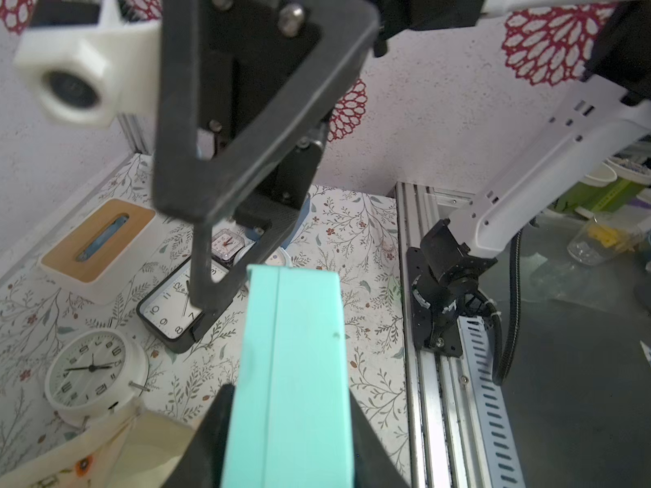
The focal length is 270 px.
**Question:** Which is further into the scene, pixel (x=229, y=425) or pixel (x=16, y=396)?
**Answer:** Pixel (x=16, y=396).

**Question:** How much farther away does pixel (x=117, y=156) sit than pixel (x=101, y=332)? No need to be exact.
**Answer:** Approximately 12 in.

**Question:** Find the distance between pixel (x=496, y=325) and the camera. No need to be exact.
**Answer:** Approximately 19 in.

**Question:** the depth at pixel (x=317, y=362)? No need to be exact.
**Answer:** Approximately 3 in.

**Question:** How far would I have to move to get from pixel (x=229, y=425) to pixel (x=117, y=156) in a straight line? No need to be exact.
**Answer:** Approximately 33 in.

**Question:** what's the real distance pixel (x=16, y=396) to pixel (x=256, y=404)
No need to be exact.
**Answer:** Approximately 20 in.

**Question:** What's the 3D distance pixel (x=496, y=325) to pixel (x=317, y=362)? No need to be exact.
**Answer:** Approximately 19 in.

